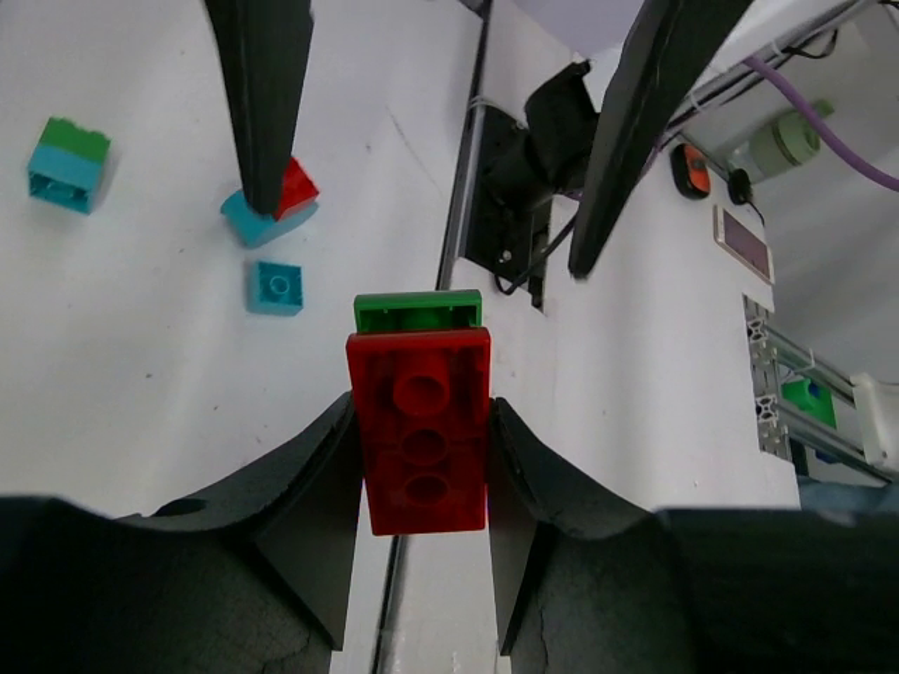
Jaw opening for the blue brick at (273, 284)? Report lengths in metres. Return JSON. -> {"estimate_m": 0.04}
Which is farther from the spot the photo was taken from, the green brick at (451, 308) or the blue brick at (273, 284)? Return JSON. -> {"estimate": "blue brick"}
